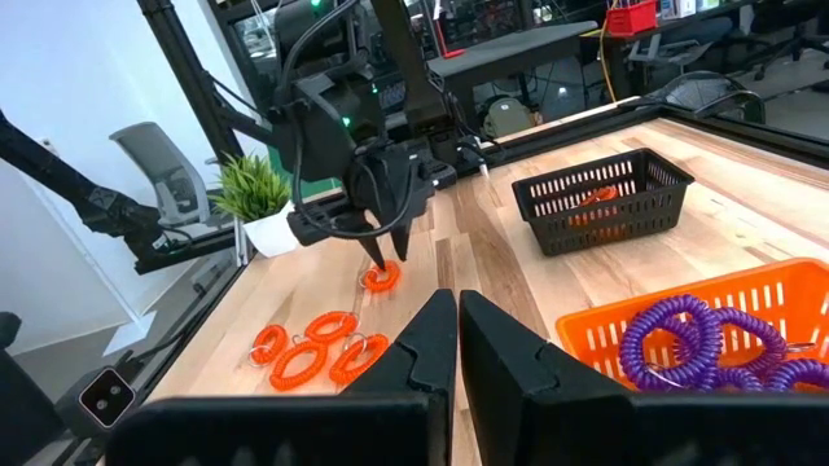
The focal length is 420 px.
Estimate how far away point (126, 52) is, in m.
3.05
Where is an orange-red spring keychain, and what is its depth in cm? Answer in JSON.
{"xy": [378, 284], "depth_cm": 48.9}
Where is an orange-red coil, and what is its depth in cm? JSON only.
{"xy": [283, 382], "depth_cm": 37.6}
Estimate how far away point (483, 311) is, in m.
0.09
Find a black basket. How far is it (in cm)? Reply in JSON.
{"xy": [571, 227], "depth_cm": 41.1}
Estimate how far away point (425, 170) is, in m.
0.40
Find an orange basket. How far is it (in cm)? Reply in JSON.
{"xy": [779, 290], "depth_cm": 24.7}
